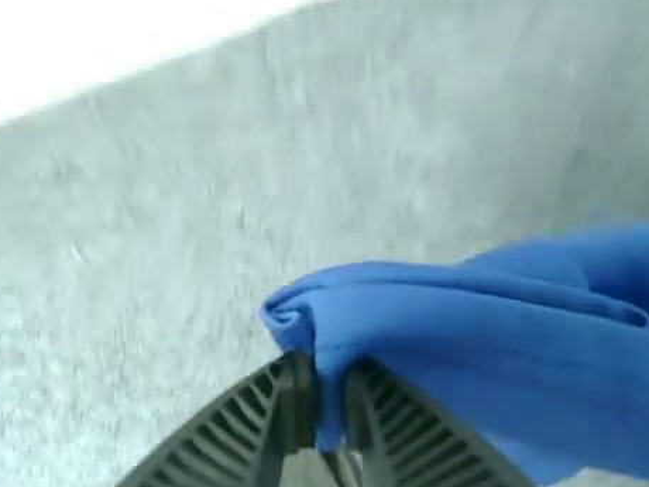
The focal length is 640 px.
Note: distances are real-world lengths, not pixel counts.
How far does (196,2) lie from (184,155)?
9.7cm

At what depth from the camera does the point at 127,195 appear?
41.2cm

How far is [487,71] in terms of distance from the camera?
13.76 inches

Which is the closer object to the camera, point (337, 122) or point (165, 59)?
point (337, 122)

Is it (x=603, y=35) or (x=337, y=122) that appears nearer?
(x=603, y=35)

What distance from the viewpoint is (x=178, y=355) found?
36.9cm

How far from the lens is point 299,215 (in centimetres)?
36.6

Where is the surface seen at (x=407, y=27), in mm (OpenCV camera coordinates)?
(48, -126, 375)

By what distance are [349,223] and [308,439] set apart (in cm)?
23.7

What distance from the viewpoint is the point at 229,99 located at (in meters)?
0.405

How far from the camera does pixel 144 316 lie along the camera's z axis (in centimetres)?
38.4

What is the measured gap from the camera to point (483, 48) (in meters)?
0.354

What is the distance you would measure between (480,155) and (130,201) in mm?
218

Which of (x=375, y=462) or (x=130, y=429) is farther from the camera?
(x=130, y=429)

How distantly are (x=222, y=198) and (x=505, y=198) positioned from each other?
167mm

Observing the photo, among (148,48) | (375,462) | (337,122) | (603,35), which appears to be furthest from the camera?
(148,48)

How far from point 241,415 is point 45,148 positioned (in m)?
0.392

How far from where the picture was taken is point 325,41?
1.286ft

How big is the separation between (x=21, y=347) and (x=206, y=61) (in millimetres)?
214

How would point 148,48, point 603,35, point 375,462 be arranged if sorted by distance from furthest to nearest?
1. point 148,48
2. point 603,35
3. point 375,462

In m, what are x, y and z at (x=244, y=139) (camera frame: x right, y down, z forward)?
(-0.048, -0.063, 0.393)

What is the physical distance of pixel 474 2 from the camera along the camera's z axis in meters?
0.364

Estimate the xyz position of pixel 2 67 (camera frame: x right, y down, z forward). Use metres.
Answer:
(-0.212, -0.116, 0.439)
